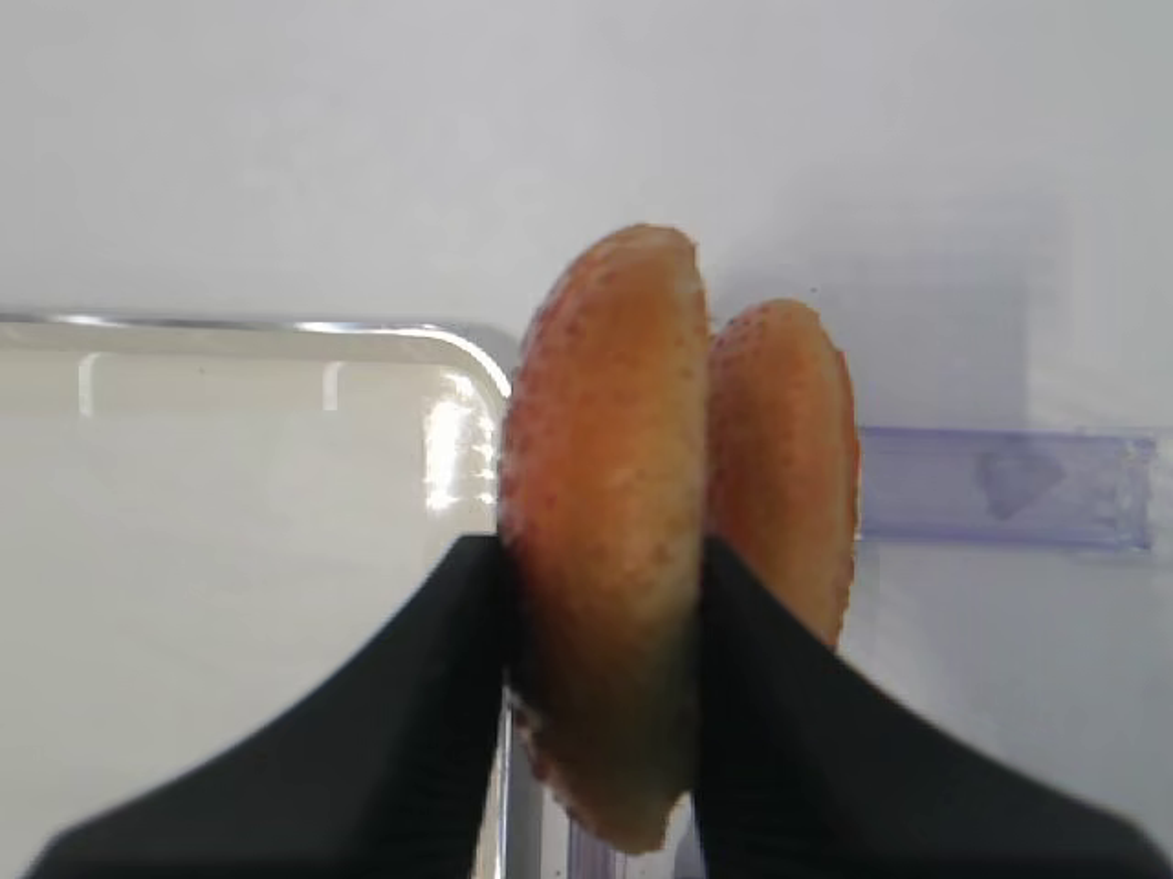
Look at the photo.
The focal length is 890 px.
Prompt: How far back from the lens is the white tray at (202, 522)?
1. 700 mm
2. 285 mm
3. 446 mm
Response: 2.

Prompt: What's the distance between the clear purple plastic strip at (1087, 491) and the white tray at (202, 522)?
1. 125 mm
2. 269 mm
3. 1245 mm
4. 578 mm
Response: 2.

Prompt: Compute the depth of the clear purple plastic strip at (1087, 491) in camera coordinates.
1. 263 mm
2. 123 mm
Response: 1.

